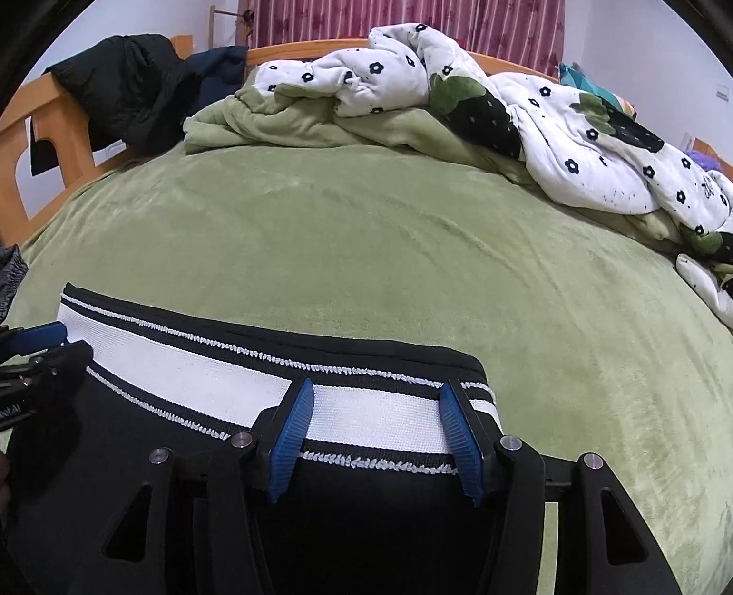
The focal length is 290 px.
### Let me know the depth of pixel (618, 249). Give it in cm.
32.8 centimeters

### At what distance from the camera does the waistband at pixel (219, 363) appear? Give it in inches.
4.8 inches

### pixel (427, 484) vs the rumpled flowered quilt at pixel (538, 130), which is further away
the rumpled flowered quilt at pixel (538, 130)

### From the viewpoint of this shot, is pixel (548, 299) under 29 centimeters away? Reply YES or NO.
YES

